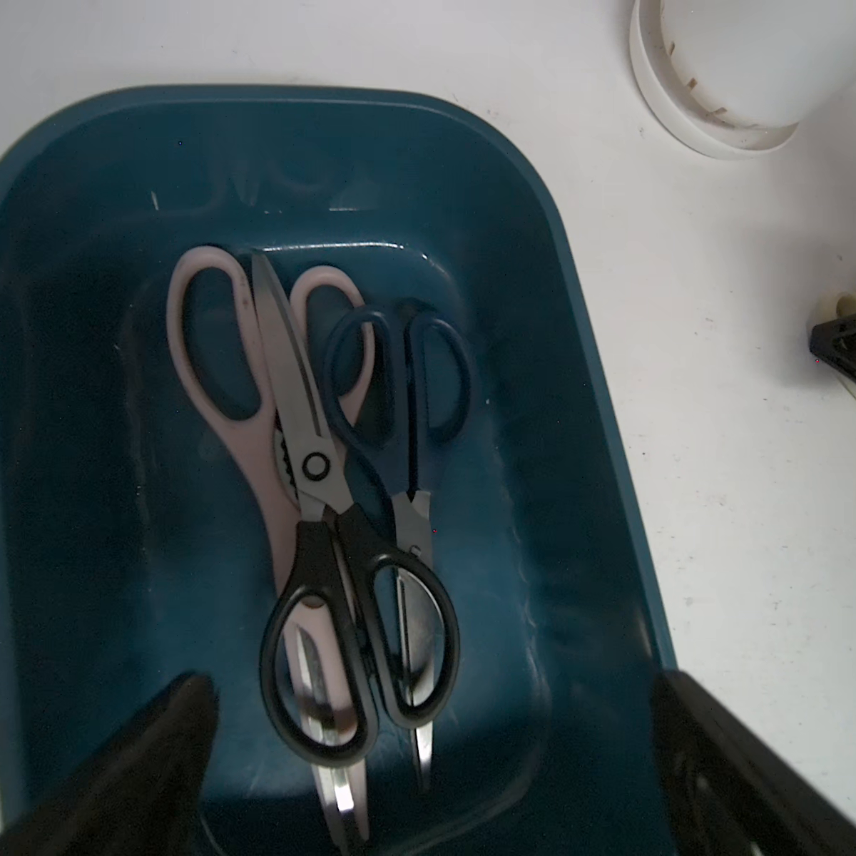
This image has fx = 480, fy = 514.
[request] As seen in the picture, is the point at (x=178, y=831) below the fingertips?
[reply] Yes.
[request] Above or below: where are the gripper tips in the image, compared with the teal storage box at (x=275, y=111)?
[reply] In the image, the gripper tips are below the teal storage box at (x=275, y=111).
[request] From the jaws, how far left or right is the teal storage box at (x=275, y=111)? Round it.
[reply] For the fingers to line up with the teal storage box at (x=275, y=111), the hand should shift 0.05 m left.
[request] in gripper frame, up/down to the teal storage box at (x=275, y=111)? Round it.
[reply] The vertical component of the teal storage box at (x=275, y=111)'s offset from the gripper axis, in the wrist image, is 0.10 m up.
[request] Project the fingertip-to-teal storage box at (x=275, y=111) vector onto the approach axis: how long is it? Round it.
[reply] In the gripper's forward direction, the gap from the tips to the teal storage box at (x=275, y=111) measures 0.11 m.
